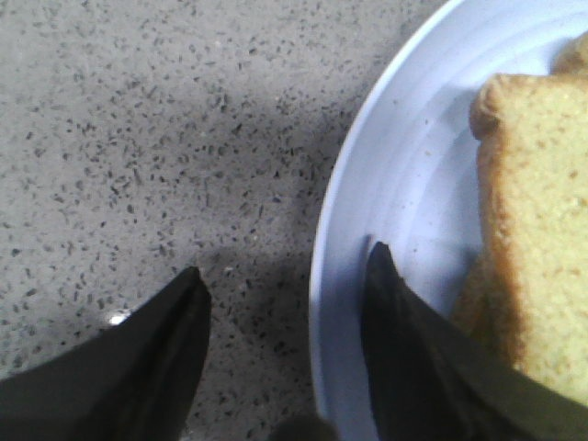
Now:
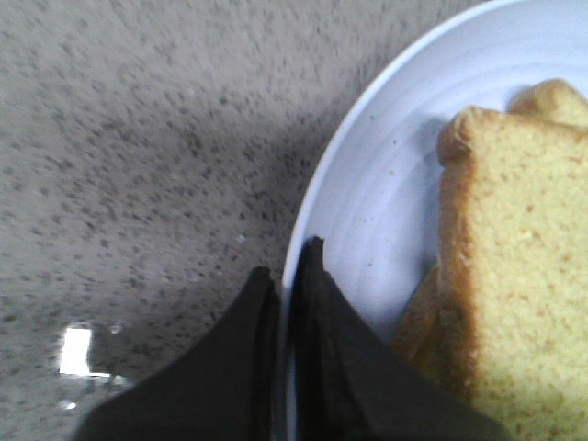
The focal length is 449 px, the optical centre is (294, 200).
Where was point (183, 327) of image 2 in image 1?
[217, 296]
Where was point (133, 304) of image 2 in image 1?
[163, 273]
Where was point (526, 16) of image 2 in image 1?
out of view
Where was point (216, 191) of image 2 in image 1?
[246, 148]
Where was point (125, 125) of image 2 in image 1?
[144, 81]
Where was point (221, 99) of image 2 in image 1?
[247, 47]
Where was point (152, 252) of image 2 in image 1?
[181, 217]
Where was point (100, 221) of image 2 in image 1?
[124, 186]
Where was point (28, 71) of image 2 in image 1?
[40, 28]
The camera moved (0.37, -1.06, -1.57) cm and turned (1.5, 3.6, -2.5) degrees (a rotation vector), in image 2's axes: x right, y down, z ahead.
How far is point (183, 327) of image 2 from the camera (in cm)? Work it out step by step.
Match in image 1: (217, 296)
Lens distortion: small
Corrected for the turn = (217, 296) rotated by (-1.5, -3.6, 2.5) degrees = (183, 306)
Shift in y = 306 − 327 = -21 px
Pixels from centre = 306 − 200 = 106 px
Depth = (focal length × move down − pixels from centre × move ahead) ÷ shift = (449 × (-1.06) − 106 × (-1.57)) ÷ (-21) = (-475.94 − (-166.42)) ÷ (-21) = -309.52 ÷ (-21) = 14.7 cm
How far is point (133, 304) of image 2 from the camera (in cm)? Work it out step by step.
Match in image 1: (163, 273)
Lens distortion: small
Corrected for the turn = (163, 273) rotated by (-1.5, -3.6, 2.5) degrees = (128, 280)
Shift in y = 280 − 304 = -24 px
Pixels from centre = 280 − 200 = 80 px
Depth = (focal length × move down − pixels from centre × move ahead) ÷ shift = (449 × (-1.06) − 80 × (-1.57)) ÷ (-24) = (-475.94 − (-125.6)) ÷ (-24) = -350.34 ÷ (-24) = 14.6 cm
